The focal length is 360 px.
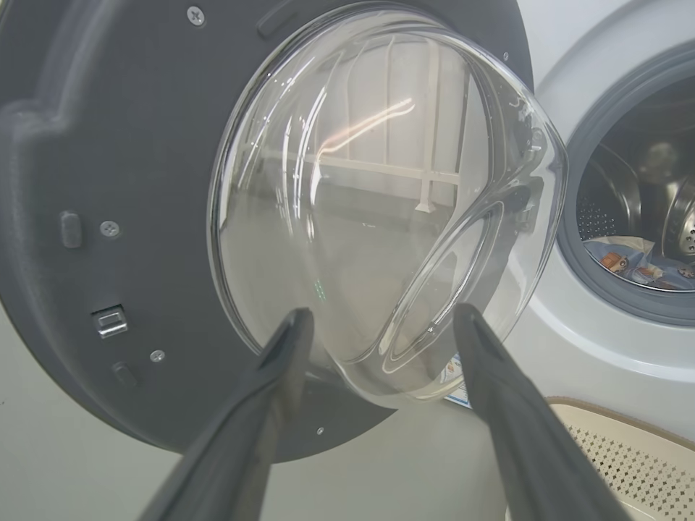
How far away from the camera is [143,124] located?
0.15 meters

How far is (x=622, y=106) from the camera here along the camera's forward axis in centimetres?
33.7

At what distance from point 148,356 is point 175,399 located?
0.04 metres

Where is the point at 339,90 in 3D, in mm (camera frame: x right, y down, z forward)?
(-4, -95, 197)

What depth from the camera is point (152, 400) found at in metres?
0.20

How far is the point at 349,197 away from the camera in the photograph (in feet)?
0.68

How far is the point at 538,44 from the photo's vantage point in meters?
0.34

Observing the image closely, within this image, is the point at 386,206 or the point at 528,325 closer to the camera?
the point at 386,206

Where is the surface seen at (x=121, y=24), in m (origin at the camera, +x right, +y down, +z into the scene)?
(-0.083, -0.086, 0.134)

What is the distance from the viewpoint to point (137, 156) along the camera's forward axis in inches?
6.12

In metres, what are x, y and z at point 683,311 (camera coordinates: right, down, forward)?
(0.419, 0.065, 0.387)

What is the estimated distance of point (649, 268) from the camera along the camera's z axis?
49.2cm

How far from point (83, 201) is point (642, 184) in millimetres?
810

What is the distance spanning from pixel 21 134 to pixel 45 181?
0.02 m

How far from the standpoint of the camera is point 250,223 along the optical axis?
19.9 centimetres

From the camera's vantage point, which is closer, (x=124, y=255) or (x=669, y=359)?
(x=124, y=255)

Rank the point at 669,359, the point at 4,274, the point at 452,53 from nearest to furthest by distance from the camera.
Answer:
the point at 4,274, the point at 452,53, the point at 669,359

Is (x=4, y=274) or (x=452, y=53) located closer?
(x=4, y=274)

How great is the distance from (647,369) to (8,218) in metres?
0.63

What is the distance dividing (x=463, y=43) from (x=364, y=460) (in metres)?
0.60

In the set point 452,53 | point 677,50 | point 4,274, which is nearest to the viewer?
point 4,274

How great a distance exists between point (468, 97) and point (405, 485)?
1.829ft

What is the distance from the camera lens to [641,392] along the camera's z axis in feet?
1.44
